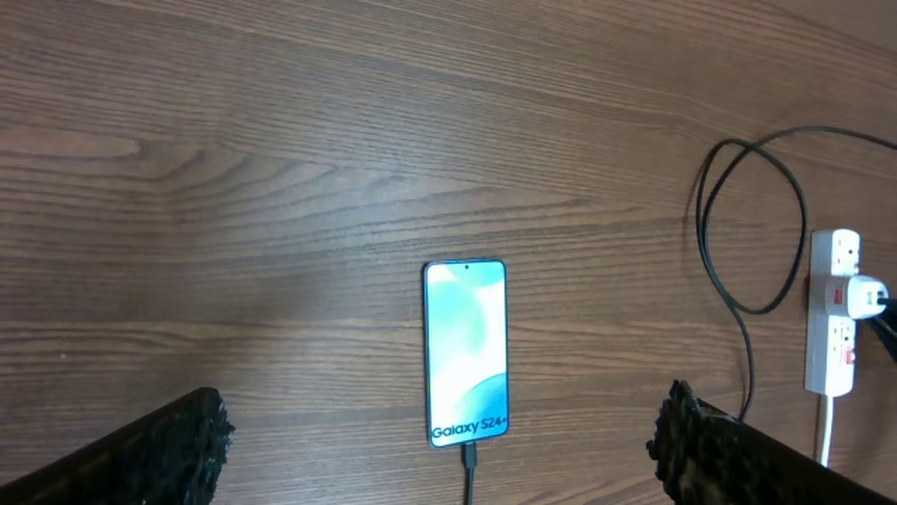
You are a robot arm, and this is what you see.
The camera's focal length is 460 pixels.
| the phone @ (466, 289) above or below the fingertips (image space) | above |
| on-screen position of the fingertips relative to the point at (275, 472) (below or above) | above |
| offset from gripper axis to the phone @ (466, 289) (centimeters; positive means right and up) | [1.5, -12.8] |
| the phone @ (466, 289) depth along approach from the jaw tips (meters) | 0.267 |
